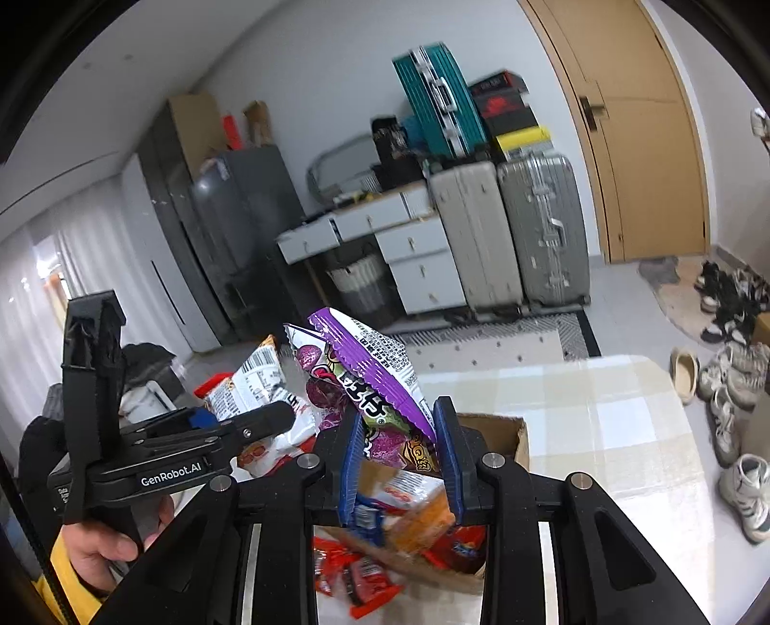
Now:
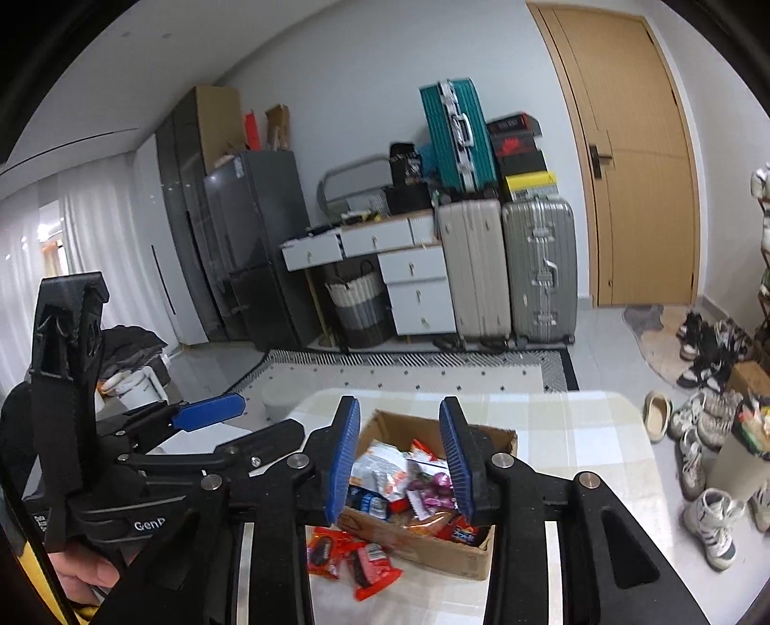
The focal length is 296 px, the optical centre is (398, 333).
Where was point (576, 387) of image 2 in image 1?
[597, 352]
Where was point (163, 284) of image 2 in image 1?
[168, 297]
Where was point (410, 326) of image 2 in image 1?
[418, 303]
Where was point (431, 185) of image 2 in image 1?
[420, 156]
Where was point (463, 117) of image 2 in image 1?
[442, 82]
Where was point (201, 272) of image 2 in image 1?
[204, 278]
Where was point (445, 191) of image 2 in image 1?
[435, 159]
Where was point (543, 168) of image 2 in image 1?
[534, 124]
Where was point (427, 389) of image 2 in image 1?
[441, 367]
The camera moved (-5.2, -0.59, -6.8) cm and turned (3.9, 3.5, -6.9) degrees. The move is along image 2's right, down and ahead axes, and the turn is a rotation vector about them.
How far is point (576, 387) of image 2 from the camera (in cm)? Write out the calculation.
Match in image 1: (597, 352)
Lens distortion: too large to triangulate
Depth by eye ≈ 135.5 cm
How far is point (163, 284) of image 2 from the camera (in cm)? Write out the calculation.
Match in image 1: (168, 297)
Lens distortion: too large to triangulate
Depth by eye ≈ 283.8 cm
